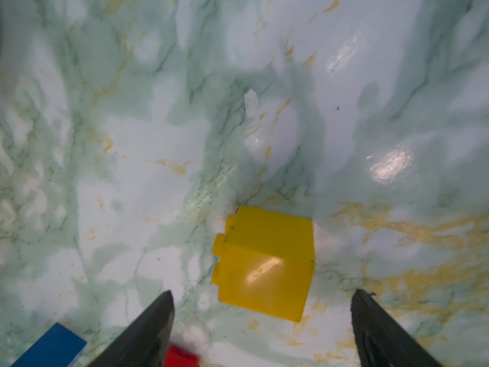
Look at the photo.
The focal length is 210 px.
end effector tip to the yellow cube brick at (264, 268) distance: 1.9 centimeters
